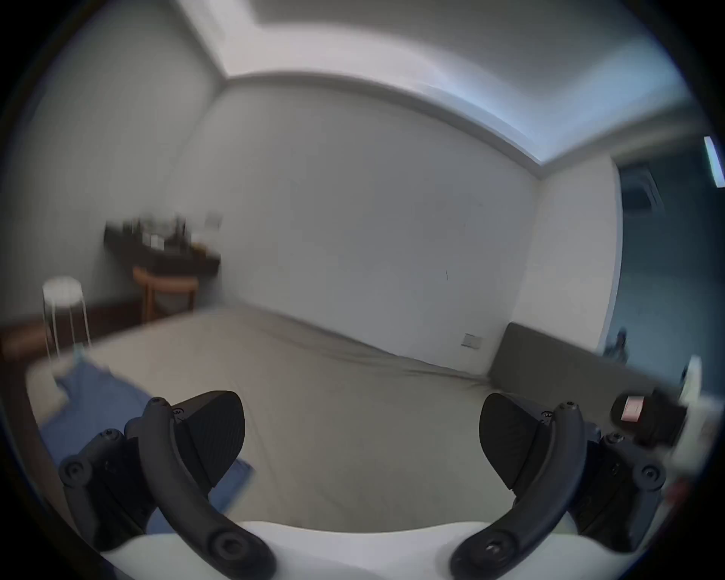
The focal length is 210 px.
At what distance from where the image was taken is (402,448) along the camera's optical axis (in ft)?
1.877

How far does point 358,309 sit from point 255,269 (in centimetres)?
79.7

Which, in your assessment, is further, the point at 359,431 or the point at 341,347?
the point at 341,347

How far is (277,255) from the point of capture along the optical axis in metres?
1.407

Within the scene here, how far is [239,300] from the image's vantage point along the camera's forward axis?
1.435 m

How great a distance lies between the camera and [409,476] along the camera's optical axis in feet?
1.473

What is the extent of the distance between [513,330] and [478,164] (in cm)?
133.7

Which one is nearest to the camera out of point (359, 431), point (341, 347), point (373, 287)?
point (359, 431)

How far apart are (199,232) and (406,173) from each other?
1607 mm

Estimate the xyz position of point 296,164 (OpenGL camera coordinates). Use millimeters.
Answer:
(-483, 921, -1339)

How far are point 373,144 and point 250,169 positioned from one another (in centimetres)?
95.0

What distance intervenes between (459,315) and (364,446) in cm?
120.6

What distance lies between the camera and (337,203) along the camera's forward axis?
1378 millimetres

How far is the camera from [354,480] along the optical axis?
15.69 inches

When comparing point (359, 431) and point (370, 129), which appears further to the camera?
point (370, 129)

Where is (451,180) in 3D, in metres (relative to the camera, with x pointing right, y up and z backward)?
(0.652, 0.822, -1.376)

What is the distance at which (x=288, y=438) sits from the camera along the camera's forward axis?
0.466 meters

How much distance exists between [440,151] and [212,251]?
1926 mm

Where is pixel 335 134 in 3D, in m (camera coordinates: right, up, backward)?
(-0.209, 1.167, -1.318)

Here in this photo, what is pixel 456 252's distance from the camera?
56.28 inches

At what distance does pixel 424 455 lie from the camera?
1.823ft

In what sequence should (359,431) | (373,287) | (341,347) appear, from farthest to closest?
(373,287)
(341,347)
(359,431)
